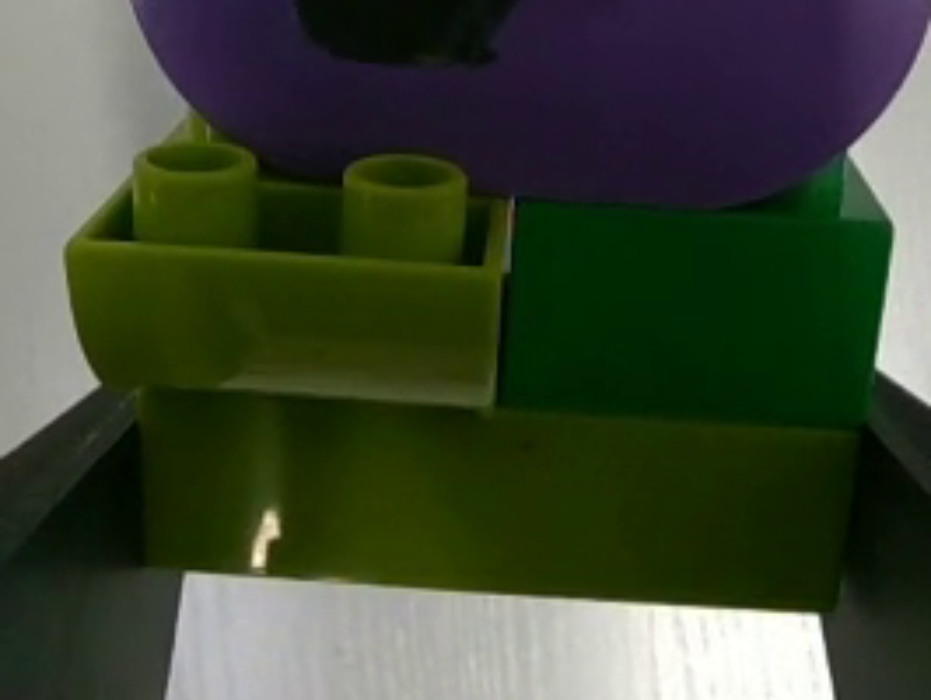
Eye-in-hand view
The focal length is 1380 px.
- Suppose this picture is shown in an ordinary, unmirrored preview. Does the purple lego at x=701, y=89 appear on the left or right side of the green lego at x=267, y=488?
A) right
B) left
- A)
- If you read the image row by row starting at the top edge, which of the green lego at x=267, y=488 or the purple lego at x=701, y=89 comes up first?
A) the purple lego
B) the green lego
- A)
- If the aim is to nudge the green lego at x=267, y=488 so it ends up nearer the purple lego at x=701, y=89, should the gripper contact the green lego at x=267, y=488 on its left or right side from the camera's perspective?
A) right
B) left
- B)
